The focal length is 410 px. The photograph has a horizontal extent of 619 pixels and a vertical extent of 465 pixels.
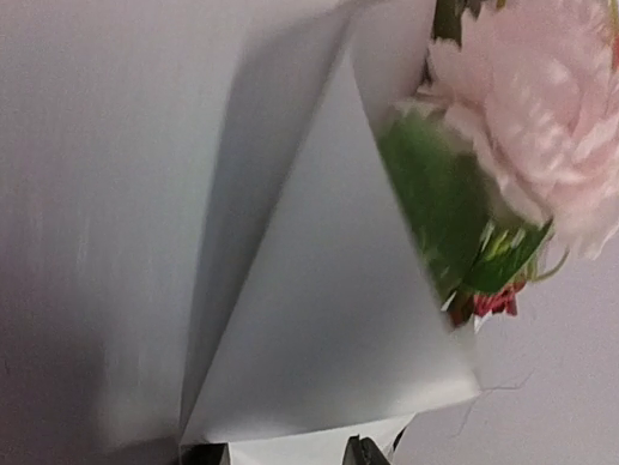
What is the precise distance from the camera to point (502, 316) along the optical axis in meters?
0.69

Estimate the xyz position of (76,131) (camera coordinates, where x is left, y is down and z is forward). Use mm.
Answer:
(26, -12, 40)

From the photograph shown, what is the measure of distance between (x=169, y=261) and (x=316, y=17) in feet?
0.18

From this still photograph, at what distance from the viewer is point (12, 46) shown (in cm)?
3.0

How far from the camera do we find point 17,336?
0.04 meters

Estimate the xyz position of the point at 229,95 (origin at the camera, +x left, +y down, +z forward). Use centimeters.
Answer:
(1.2, -2.2, 6.1)

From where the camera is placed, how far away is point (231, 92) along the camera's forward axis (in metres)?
0.06

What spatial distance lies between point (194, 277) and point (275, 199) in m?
0.03

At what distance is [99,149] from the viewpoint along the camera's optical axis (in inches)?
1.71

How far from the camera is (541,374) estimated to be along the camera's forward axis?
0.66 meters

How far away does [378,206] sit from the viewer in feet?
0.28

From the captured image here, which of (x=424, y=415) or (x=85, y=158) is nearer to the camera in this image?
(x=85, y=158)

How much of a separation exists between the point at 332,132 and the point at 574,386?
80.2 centimetres

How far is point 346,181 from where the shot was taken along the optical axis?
8.6 cm

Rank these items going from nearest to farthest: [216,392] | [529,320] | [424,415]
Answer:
[216,392], [529,320], [424,415]

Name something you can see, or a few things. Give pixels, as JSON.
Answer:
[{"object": "pale bloom", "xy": [529, 110]}]

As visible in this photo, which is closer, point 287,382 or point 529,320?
point 287,382

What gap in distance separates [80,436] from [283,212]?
0.187 feet
